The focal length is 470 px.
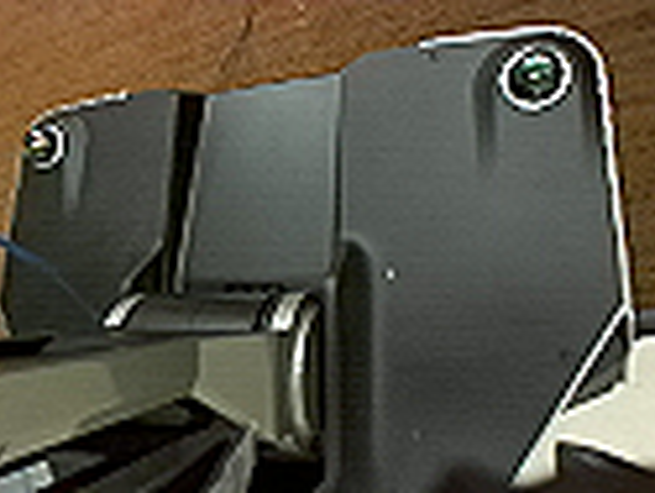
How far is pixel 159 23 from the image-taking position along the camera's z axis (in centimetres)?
82.5

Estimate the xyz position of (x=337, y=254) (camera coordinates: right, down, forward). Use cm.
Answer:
(1.0, 0.7, 43.6)

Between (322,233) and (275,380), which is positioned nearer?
(275,380)

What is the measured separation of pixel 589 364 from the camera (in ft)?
1.197

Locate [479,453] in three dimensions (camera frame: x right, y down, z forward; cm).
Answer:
(12.1, 16.5, 37.5)

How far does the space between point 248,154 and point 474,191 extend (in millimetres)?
243

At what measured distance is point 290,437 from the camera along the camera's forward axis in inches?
13.74

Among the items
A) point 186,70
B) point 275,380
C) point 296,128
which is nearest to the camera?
point 275,380

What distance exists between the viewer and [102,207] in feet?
1.749

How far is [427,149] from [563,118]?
0.375 feet

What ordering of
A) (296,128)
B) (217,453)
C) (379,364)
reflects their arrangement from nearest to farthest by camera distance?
(217,453) → (379,364) → (296,128)

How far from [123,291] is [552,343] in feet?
1.353

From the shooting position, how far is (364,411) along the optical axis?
393 mm

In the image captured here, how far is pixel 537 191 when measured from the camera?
39.5 cm

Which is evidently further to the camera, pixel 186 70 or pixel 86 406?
pixel 186 70

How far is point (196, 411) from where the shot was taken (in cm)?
30.0

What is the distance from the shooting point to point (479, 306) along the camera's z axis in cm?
39.2

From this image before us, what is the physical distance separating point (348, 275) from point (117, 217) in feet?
0.906

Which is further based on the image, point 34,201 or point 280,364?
point 34,201

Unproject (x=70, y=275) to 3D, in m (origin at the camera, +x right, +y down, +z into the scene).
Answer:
(-0.287, 0.032, 0.529)

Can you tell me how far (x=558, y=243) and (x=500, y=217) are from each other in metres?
0.050

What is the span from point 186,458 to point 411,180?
0.934 ft

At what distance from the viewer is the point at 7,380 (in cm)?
16.9
